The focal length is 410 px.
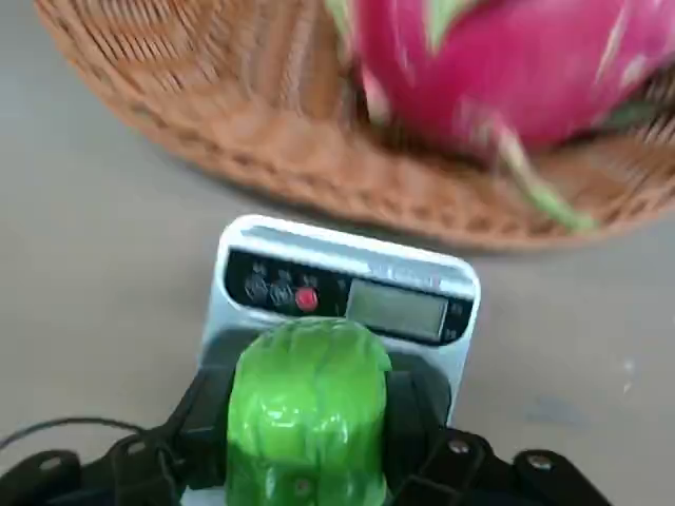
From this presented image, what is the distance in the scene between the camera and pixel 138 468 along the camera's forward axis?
87 mm

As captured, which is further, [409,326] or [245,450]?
[409,326]

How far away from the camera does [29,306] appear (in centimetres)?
24.8

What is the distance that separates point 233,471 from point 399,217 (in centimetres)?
11.7

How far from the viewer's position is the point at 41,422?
25.4 cm

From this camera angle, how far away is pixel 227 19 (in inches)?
8.85

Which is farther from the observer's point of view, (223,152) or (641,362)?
(641,362)

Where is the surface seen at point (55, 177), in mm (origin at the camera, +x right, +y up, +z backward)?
(-170, 48, -241)

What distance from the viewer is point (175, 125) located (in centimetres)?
17.6

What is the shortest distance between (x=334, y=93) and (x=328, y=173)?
2.84 inches

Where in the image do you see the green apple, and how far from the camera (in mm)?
[307, 405], 107 mm

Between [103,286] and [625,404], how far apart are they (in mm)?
329

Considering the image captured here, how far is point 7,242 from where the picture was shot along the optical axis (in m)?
0.244

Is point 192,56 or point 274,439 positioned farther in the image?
point 192,56

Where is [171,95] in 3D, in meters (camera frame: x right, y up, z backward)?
(-0.080, 0.077, -0.192)

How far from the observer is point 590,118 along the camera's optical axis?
0.477 ft

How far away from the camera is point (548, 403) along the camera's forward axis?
0.821ft

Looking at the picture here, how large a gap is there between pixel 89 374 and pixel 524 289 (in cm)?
27.2
